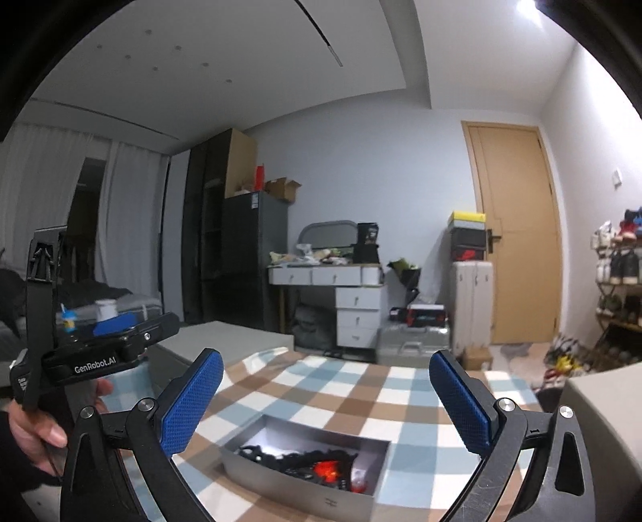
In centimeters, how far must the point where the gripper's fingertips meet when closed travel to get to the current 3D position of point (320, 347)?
196.2

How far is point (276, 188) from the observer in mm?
2389

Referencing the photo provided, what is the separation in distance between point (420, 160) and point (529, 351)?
1.97 m

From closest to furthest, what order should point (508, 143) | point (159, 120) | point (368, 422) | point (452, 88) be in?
1. point (368, 422)
2. point (452, 88)
3. point (508, 143)
4. point (159, 120)

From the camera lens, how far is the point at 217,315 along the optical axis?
2.37 m

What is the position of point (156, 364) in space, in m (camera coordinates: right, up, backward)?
(-0.563, -0.281, -0.636)

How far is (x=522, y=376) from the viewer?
44.71 inches

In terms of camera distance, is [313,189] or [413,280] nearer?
[413,280]

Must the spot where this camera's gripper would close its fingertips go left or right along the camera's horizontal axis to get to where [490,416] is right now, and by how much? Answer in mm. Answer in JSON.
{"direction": "right", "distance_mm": 52}

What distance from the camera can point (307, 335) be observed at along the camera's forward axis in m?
2.07

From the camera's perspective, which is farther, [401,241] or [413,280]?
[401,241]

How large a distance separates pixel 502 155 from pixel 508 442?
2597 millimetres

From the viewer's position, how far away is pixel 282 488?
0.613 feet

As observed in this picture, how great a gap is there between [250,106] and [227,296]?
2.05 m

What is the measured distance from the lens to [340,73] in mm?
1688

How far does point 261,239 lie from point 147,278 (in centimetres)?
198.0

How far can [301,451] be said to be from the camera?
283 millimetres

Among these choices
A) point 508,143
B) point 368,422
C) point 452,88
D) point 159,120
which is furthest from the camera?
point 159,120

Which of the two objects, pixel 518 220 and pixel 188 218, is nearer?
pixel 518 220

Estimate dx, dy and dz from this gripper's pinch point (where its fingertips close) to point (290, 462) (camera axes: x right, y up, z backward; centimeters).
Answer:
(-4.8, -19.3, -11.6)

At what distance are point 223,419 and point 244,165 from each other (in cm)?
274.7

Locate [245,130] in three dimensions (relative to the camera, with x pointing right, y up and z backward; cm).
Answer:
(-109.0, 197.2, -274.2)

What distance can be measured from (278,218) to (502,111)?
2.65 metres

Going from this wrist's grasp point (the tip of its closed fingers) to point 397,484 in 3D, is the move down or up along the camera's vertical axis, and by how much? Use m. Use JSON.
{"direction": "down", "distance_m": 0.218}

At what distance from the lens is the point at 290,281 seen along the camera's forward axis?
6.633ft

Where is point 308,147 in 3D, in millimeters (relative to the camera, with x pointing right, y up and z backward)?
(-205, 1427, -2421)

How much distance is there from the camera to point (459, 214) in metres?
1.56
